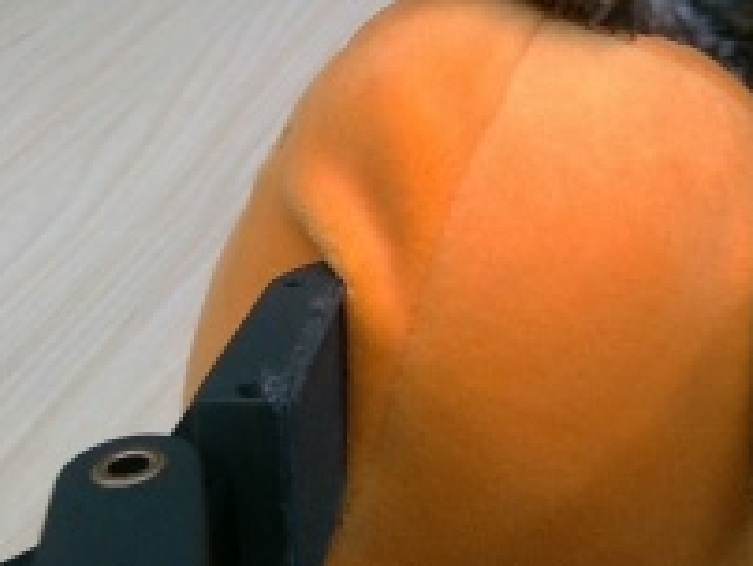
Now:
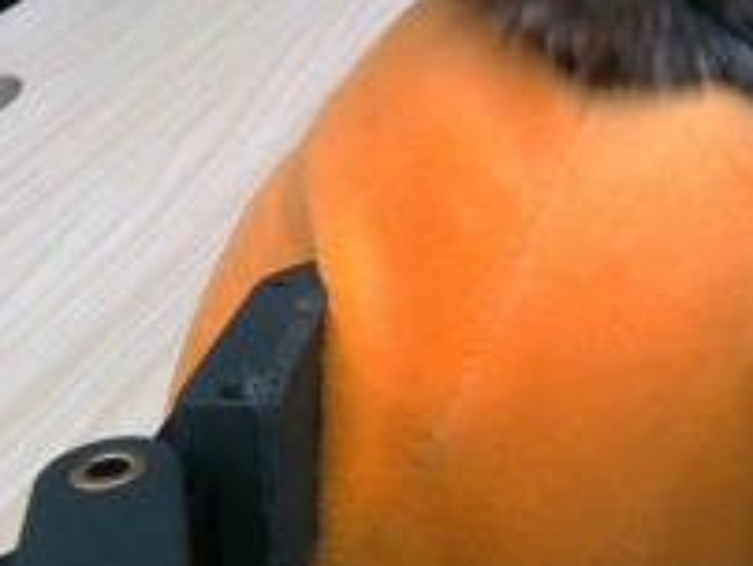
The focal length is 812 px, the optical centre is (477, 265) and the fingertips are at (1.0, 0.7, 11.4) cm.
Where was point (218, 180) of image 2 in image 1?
[145, 182]
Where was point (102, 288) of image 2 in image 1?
[34, 292]
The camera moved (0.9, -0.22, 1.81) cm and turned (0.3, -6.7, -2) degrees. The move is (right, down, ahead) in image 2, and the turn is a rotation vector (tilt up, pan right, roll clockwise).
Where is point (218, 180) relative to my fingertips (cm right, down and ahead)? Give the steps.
In image 1: (145, 182)
Lens distortion: small
Corrected for the turn = (145, 182) rotated by (-0.3, 6.7, 2) degrees = (254, 180)
Shift in x = 254 - 218 = 36 px
Pixels from centre = 254 - 477 = -223 px
Depth = (focal length * move right - pixels from centre * move ahead) / shift = (812 * 0.9 - (-223) * 1.81) / 36 = (730.8 - (-403.63)) / 36 = 1134.43 / 36 = 31.5 cm
Right of the camera = (x - centre x) * depth / focal length = (218 - 477) * 31.5 / 812 = -10.0 cm
Down from the camera = (y - centre y) * depth / focal length = (180 - 265) * 31.5 / 812 = -3.3 cm
Offset = (right, down, depth) - fingertips = (-10.0, -3.3, 31.5) - (1.0, 0.7, 11.4) = (-11.0, -4.0, 20.1) cm
Is that point where the fingertips would close? no
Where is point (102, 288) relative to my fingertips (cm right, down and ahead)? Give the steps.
In image 1: (34, 292)
Lens distortion: small
Corrected for the turn = (34, 292) rotated by (-0.3, 6.7, 2) degrees = (150, 282)
Shift in x = 150 - 102 = 48 px
Pixels from centre = 150 - 477 = -327 px
Depth = (focal length * move right - pixels from centre * move ahead) / shift = (812 * 0.9 - (-327) * 1.81) / 48 = (730.8 - (-591.87)) / 48 = 1322.67 / 48 = 27.6 cm
Right of the camera = (x - centre x) * depth / focal length = (102 - 477) * 27.6 / 812 = -12.7 cm
Down from the camera = (y - centre y) * depth / focal length = (288 - 265) * 27.6 / 812 = 0.8 cm
Offset = (right, down, depth) - fingertips = (-12.7, 0.8, 27.6) - (1.0, 0.7, 11.4) = (-13.7, 0.1, 16.2) cm
Is that point where the fingertips would close? no
